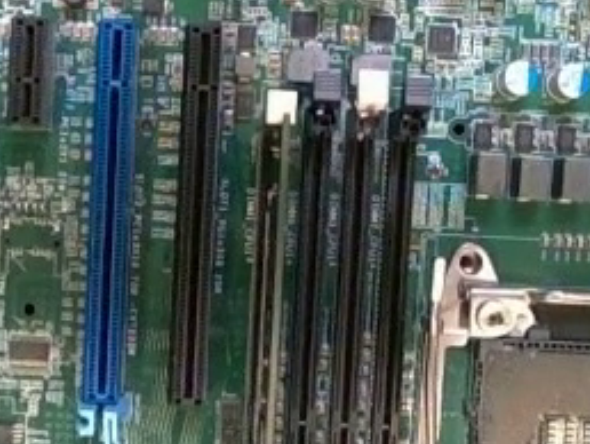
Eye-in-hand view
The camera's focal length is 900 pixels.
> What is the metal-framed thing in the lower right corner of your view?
A CPU socket
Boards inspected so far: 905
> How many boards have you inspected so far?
I have inspected 905 boards so far.
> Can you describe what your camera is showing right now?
It's a close view of a green computer motherboard, with long expansion slots on the left, memory slots in the middle and part of a metal-framed processor socket at the lower right.
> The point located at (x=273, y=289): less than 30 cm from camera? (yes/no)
Yes.
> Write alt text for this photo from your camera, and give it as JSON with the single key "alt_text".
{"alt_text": "Close-up of a green motherboard with expansion slots, memory slots and part of a CPU socket"}
